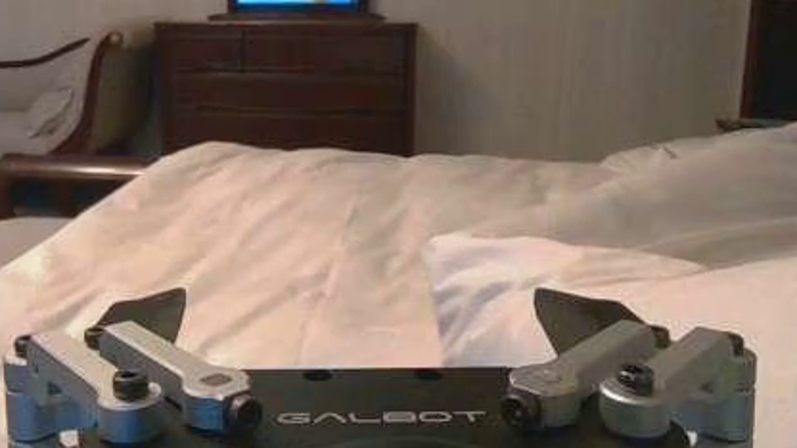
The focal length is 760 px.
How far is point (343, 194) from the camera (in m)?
1.43
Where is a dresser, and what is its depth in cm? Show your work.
Pixel: (282, 83)
Opposite edges: (157, 83), (411, 87)
Size in pixels = √((411 − 157)² + (87 − 83)²) = 254 px
Physical size ≈ 111.3 cm
Distance = focal length × physical size ÷ size in pixels = 760 × 111.3 ÷ 254 = 333.0 cm
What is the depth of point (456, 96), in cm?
368.9
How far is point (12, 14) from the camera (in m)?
3.85
